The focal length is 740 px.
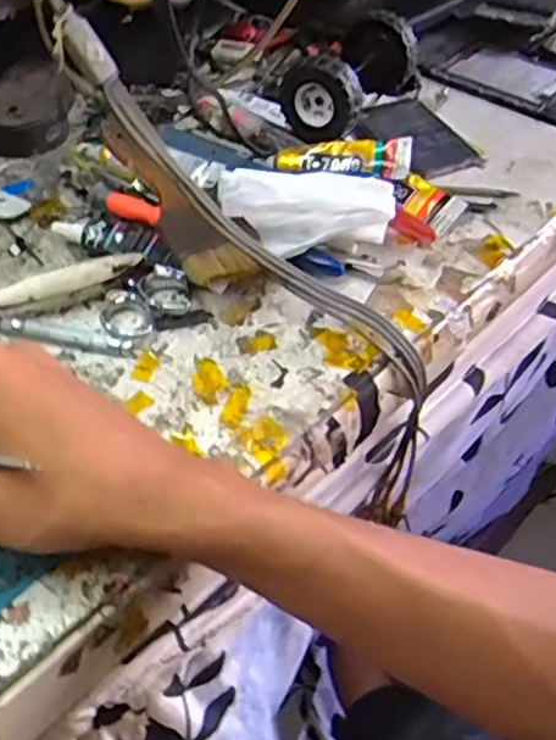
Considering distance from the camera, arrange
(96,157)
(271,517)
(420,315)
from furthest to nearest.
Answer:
1. (96,157)
2. (420,315)
3. (271,517)

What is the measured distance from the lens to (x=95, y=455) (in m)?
0.261

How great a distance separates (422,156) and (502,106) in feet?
0.321

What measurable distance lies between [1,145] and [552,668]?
45.8 centimetres

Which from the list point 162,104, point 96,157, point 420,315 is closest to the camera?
point 420,315

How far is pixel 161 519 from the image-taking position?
261 mm

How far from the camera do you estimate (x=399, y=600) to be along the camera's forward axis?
10.76 inches

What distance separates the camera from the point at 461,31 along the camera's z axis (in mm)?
613

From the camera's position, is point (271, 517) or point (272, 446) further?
point (272, 446)

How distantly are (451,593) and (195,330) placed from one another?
0.604ft

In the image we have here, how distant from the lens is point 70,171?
48.4 centimetres

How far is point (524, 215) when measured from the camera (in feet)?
1.483

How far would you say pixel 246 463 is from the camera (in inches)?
12.72

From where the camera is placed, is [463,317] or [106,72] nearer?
[106,72]

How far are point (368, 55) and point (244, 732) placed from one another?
462mm

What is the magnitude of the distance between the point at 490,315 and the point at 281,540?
0.732ft

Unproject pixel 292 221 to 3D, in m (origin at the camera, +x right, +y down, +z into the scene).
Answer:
(0.007, -0.080, 0.399)

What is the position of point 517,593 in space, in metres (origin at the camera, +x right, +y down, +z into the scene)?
(0.092, 0.086, 0.285)

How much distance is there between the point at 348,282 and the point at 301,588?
188mm

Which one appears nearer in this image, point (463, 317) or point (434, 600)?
point (434, 600)

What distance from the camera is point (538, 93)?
54.9 centimetres

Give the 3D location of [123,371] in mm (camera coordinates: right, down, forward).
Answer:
(-76, 1, 361)

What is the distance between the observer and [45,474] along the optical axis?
0.255 metres
